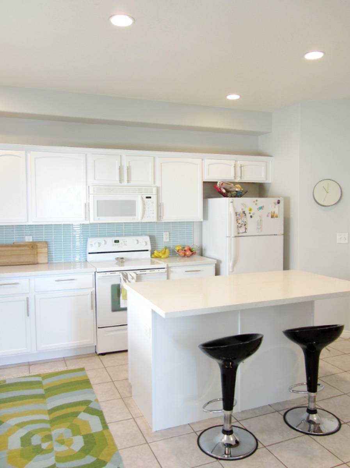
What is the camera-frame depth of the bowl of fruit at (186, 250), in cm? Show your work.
Edge pixels: (174, 250), (196, 252)
Real size across the view ≈ 25.2 cm
Size in pixels = sqrt((196 - 174)^2 + (252 - 250)^2) = 22 px
Focal length ≈ 400 px
Depth = focal length * real size / size in pixels = 400 * 25.2 / 22 = 458.2 cm
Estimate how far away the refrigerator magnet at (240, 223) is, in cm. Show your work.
Edge pixels: (240, 210), (242, 233)
Real size across the view ≈ 26.4 cm
Size in pixels = sqrt((242 - 240)^2 + (233 - 210)^2) = 23 px
Depth = focal length * real size / size in pixels = 400 * 26.4 / 23 = 459.1 cm
